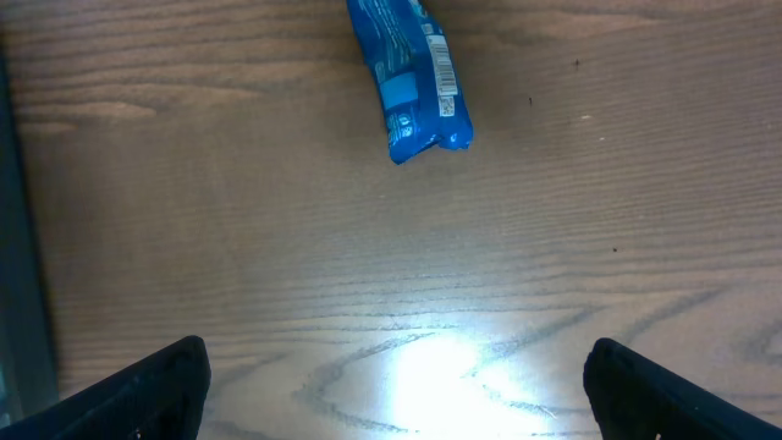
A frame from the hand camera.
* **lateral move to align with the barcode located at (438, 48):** Right 1.0in.
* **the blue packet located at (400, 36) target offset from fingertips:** Right 0.2in, then up 2.7in, then forward 7.3in.
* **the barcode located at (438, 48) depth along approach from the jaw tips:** 7.2in.
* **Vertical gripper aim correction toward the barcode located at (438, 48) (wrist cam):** Up.
